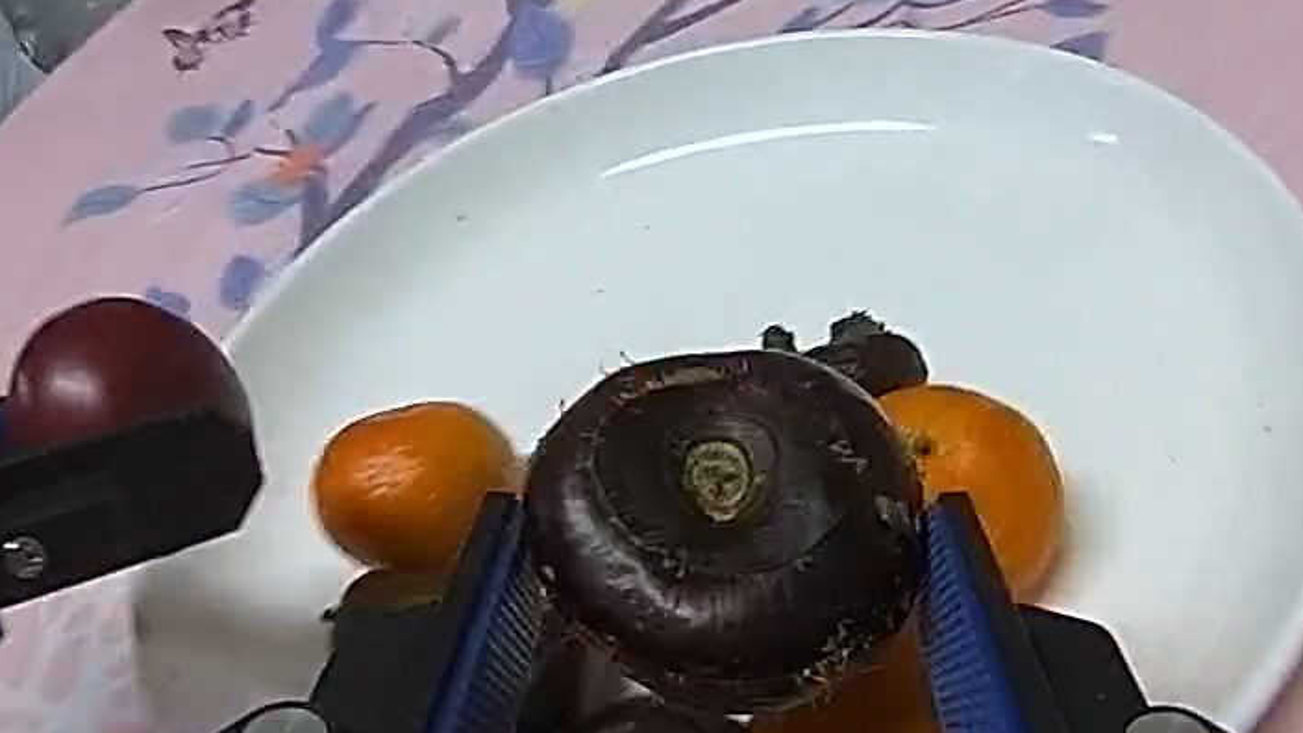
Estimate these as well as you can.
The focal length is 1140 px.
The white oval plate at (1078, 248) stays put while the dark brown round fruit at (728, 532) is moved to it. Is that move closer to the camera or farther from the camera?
Farther.
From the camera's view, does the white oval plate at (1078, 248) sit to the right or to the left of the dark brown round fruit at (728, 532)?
Right.
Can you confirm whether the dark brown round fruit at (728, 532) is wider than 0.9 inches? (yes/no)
Yes.
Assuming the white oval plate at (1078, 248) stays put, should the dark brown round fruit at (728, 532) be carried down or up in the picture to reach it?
Up.
